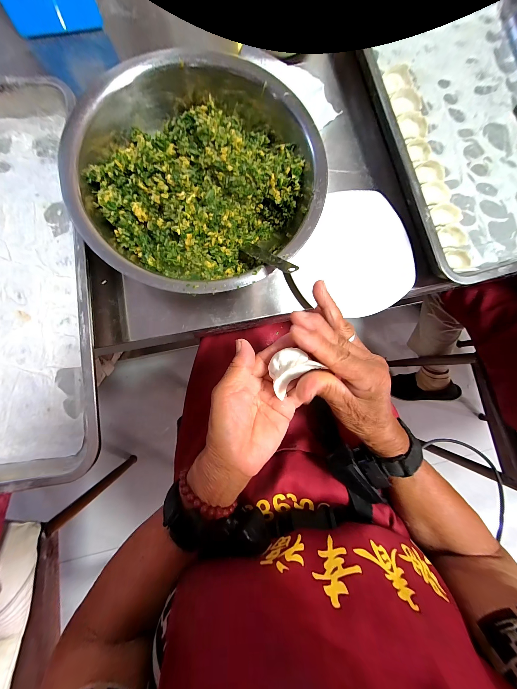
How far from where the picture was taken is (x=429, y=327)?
690 mm

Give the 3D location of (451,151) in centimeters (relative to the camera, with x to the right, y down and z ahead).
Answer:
(31.7, -31.7, 37.4)

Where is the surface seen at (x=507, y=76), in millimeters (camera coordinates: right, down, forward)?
(434, -468, 397)

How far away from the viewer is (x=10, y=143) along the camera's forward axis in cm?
31.7

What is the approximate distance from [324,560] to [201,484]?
117 mm

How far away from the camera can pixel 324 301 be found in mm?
223

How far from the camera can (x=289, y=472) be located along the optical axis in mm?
264

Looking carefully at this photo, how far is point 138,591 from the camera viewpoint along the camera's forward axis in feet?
0.658

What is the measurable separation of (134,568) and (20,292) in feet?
1.164

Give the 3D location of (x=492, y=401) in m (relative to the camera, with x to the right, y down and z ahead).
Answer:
(0.558, 0.136, 0.543)

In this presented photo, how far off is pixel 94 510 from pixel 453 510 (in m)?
1.103

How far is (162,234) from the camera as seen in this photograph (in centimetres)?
25.2

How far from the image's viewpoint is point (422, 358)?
76.9 centimetres

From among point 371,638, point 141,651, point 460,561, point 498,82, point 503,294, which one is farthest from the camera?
point 503,294

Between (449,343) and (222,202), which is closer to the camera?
(222,202)

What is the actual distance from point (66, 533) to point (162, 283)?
1.048 metres

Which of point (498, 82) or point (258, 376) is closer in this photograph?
point (258, 376)

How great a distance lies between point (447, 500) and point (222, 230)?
39.6 cm

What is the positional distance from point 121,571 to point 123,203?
372 mm

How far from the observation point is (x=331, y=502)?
253 mm

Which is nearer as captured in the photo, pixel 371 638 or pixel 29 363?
pixel 371 638

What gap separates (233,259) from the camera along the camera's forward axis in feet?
0.990

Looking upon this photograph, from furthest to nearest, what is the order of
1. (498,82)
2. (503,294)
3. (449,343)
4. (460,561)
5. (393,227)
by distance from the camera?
(449,343) > (503,294) > (498,82) > (393,227) > (460,561)
